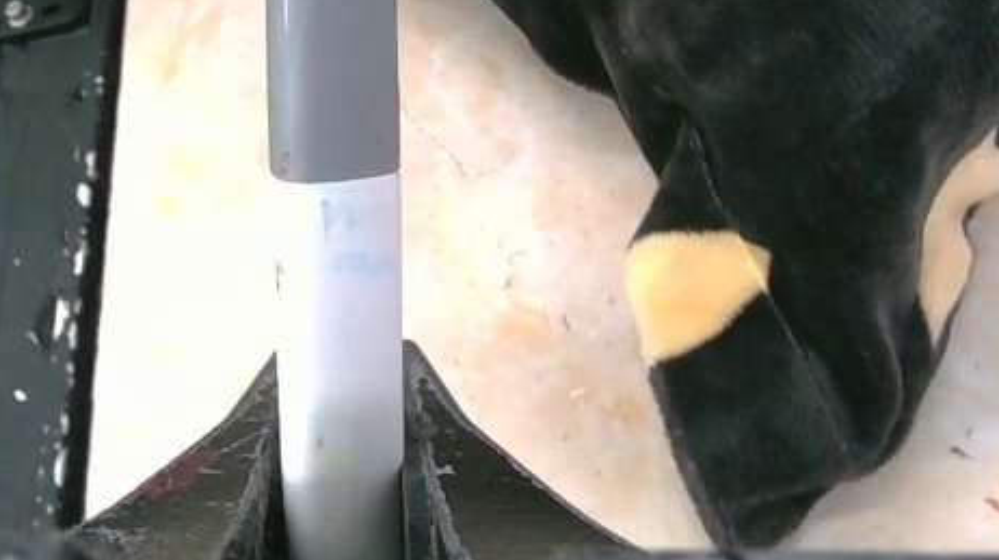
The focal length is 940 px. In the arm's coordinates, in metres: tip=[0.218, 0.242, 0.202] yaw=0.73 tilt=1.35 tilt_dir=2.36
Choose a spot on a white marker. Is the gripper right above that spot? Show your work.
White marker: at (340, 329)
Spot straight below the gripper: (493, 553)
Error right in the image ≈ 0.014 m, ignoring height (the point only appears left of the landing spot because of the viewpoint)
Error up in the image ≈ -0.018 m, ignoring height (the point only appears above the landing spot because of the viewpoint)
Image right, in the arm's axes = (cos(yaw), sin(yaw)) = (cos(0.73), sin(0.73)) = (0.745, 0.667)
Image up, in the arm's axes = (-sin(yaw), cos(yaw)) = (-0.667, 0.745)
Move = error right × image right + error up × image up = 0.014 × (0.745, 0.667) + (-0.018) × (-0.667, 0.745) = (0.022, -0.004) m
New position = tip + move = (0.218, 0.242) + (0.022, -0.004) = (0.240, 0.238) m
Distance to move = √(0.022² + (-0.004)²) = 0.022 m
Lined up (within 0.02 m)? 0.022 ≥ 0.02, so no
